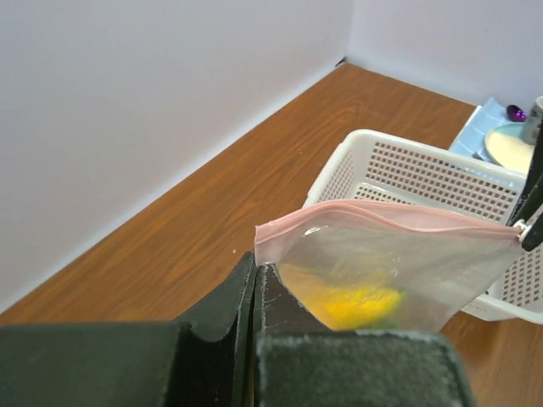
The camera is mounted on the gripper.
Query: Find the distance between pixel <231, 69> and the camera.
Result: Around 67.7 centimeters.
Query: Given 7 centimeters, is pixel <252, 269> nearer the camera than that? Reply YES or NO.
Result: NO.
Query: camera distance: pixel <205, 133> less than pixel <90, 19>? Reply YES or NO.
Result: NO.
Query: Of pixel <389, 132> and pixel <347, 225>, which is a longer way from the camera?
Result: Pixel <389, 132>.
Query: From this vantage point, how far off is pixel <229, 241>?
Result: Around 59.1 centimeters.
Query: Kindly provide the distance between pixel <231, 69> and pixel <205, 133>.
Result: Around 14.2 centimeters.
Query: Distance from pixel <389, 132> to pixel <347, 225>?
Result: Around 67.3 centimeters.
